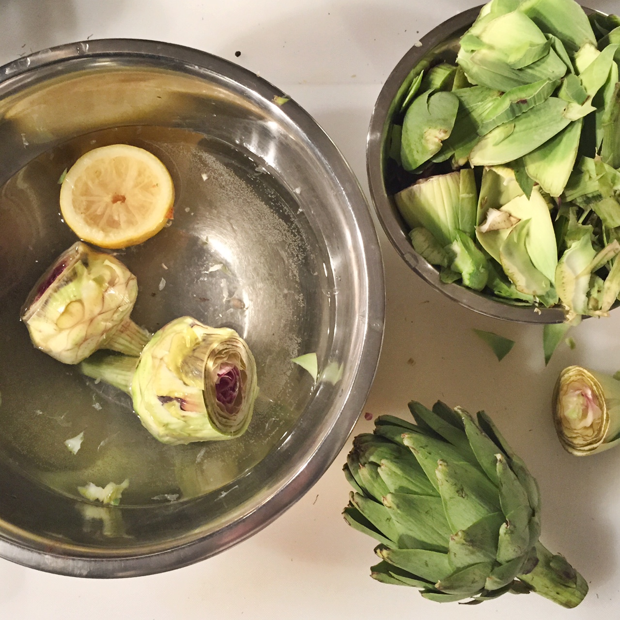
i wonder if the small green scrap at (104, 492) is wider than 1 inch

nope

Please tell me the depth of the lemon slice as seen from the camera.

It's 17.4 inches away.

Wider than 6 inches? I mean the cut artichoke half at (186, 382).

nope

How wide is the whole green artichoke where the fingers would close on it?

3.5 inches wide.

